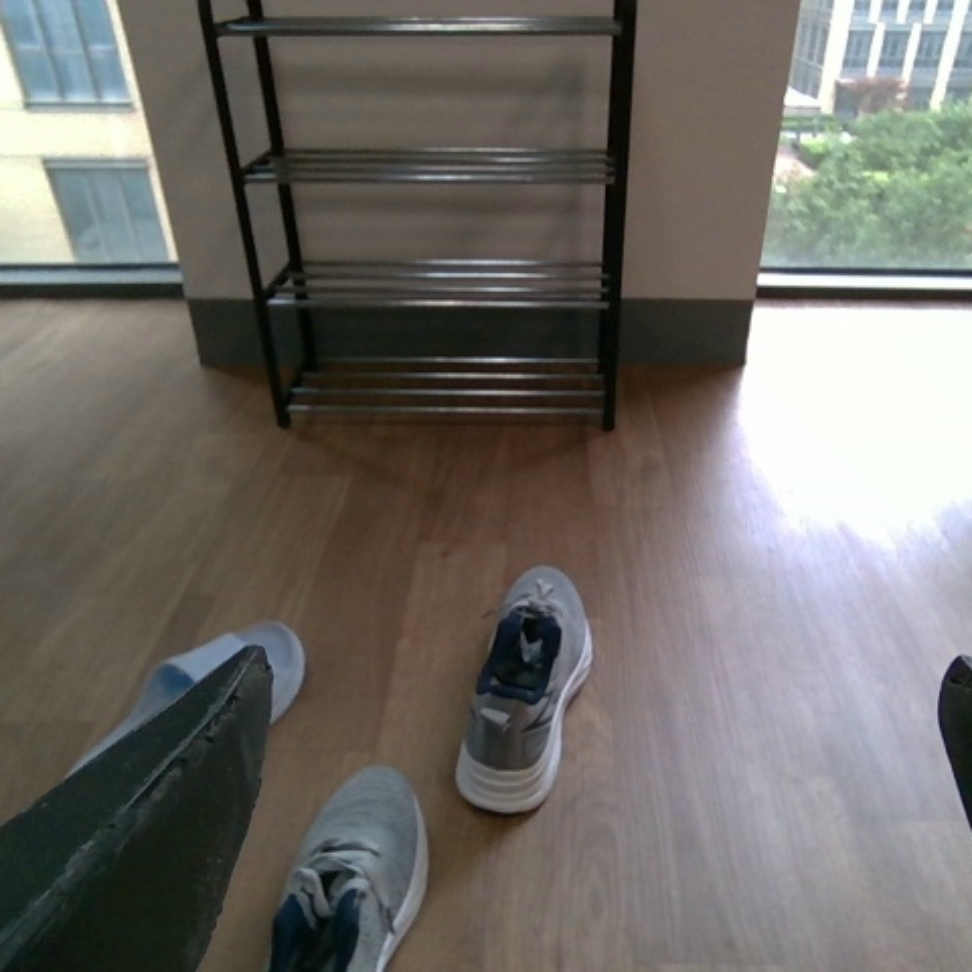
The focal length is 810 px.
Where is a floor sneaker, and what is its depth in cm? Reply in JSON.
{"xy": [537, 663], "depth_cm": 63.4}
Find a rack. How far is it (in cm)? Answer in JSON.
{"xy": [537, 385], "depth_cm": 129.9}
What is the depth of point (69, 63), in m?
1.488
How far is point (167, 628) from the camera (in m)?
0.821
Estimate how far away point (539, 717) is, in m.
0.618
